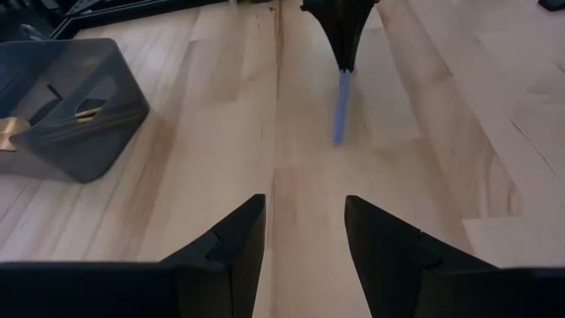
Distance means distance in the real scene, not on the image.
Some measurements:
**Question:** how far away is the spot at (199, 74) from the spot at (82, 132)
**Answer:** 15.6cm

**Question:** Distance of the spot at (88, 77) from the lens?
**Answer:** Maybe 26.4cm.

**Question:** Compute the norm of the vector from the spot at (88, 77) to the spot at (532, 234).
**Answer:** Looks like 37.8cm.

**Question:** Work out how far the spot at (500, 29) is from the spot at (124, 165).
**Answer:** Roughly 43.6cm.

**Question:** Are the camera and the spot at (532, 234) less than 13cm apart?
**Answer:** No

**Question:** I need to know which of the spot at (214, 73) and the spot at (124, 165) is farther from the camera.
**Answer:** I'd go with the spot at (214, 73).

